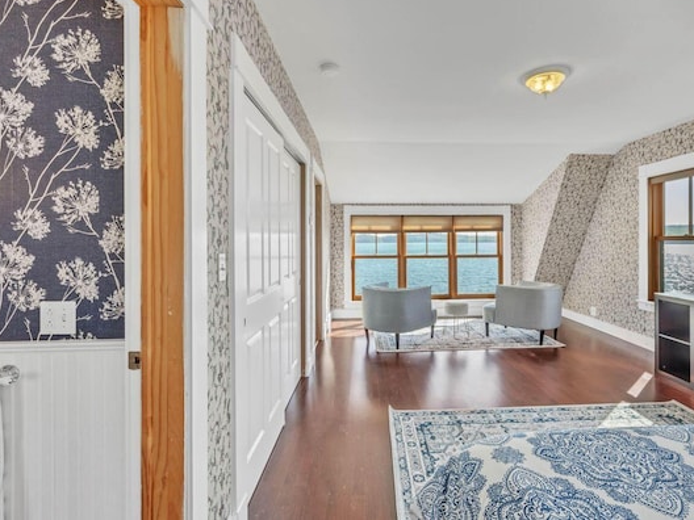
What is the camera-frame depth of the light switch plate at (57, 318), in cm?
119.8
